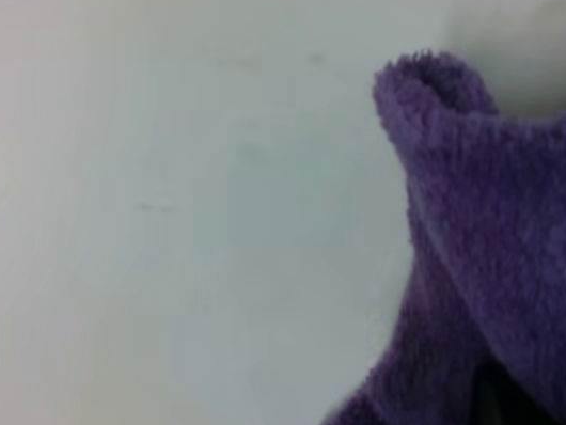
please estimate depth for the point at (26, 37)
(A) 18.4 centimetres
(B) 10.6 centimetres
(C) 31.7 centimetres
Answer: (A)
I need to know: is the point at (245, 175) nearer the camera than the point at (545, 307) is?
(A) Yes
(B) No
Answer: (B)
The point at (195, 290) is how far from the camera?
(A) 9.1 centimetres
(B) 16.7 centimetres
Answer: (B)
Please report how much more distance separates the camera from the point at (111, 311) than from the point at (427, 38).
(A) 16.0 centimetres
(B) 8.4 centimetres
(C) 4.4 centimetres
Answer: (C)
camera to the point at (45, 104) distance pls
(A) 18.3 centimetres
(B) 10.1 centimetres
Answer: (A)
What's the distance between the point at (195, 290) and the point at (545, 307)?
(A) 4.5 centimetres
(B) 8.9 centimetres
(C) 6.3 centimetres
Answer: (B)
